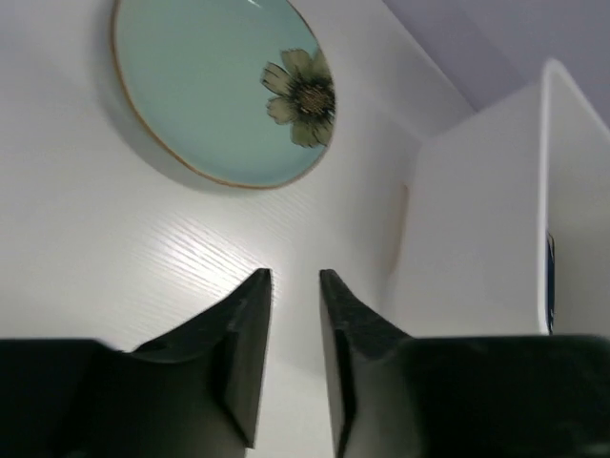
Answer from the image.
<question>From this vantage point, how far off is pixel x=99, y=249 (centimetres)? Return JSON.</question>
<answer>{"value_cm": 24.5}</answer>
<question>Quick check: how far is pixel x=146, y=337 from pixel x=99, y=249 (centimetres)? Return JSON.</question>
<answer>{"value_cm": 6.7}</answer>
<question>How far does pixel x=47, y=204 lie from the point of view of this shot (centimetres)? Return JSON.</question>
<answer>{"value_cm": 23.2}</answer>
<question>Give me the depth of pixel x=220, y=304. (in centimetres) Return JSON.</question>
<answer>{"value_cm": 10.4}</answer>
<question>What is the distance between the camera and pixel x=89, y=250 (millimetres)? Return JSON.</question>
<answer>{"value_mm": 241}</answer>
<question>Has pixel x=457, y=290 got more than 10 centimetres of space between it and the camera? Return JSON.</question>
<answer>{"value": true}</answer>
